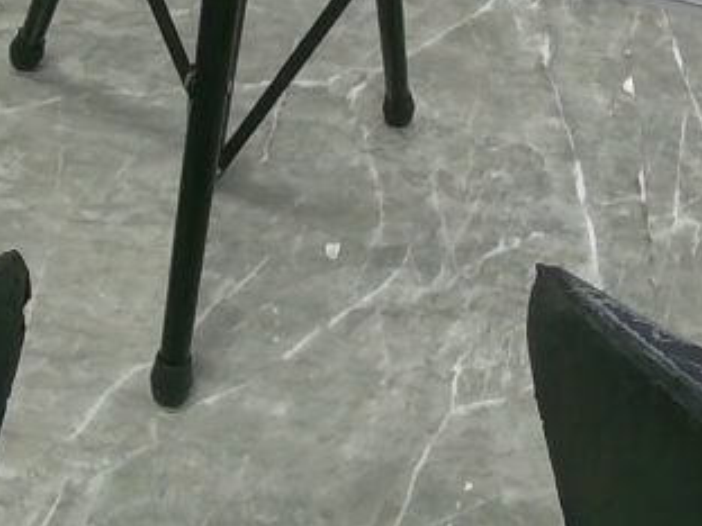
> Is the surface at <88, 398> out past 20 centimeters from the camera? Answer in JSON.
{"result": true}
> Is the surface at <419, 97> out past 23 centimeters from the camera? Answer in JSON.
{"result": true}
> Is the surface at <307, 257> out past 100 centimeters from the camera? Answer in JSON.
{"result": false}
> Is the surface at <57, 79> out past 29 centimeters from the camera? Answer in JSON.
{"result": true}
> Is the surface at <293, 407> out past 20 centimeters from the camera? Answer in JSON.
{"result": true}
